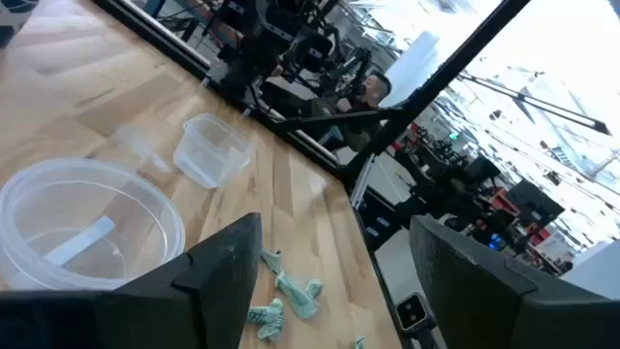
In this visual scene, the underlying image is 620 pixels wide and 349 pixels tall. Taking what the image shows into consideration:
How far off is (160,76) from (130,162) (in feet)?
0.929

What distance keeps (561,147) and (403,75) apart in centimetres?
173.1

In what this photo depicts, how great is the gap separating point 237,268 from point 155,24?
816mm

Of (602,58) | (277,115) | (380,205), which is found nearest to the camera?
(277,115)

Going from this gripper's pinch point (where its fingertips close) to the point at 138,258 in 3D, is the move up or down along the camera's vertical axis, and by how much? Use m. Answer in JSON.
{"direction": "down", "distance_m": 0.048}

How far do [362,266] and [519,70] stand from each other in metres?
3.860

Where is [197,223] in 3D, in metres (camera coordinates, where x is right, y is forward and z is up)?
(-0.124, 0.336, -0.050)

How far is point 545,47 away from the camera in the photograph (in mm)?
3290

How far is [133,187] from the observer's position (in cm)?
30.5

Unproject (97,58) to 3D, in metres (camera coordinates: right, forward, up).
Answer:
(-0.310, 0.447, 0.171)

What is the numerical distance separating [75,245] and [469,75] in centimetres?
440.8

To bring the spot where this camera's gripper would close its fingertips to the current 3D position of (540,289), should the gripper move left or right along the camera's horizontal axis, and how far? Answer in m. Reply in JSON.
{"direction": "right", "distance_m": 0.034}

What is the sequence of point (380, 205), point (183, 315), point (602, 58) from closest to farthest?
point (183, 315)
point (380, 205)
point (602, 58)

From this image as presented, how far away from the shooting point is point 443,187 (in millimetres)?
965

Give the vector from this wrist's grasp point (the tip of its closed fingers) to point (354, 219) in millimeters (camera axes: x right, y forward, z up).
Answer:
(80, 572, -73)

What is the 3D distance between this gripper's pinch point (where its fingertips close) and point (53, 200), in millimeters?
252

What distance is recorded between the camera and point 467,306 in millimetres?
75

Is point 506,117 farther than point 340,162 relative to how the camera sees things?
Yes

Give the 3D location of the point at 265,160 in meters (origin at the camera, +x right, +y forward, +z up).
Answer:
(-0.087, 0.592, 0.032)

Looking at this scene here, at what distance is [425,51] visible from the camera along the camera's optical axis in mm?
3552

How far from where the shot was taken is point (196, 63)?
700 millimetres

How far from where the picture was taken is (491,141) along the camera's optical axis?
3.276 metres

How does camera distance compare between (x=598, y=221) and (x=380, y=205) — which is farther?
(x=598, y=221)

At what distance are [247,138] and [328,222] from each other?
0.743 feet

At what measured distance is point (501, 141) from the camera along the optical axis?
3.224 metres

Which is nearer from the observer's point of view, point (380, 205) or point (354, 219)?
point (354, 219)

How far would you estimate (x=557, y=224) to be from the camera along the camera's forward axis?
2.530 meters
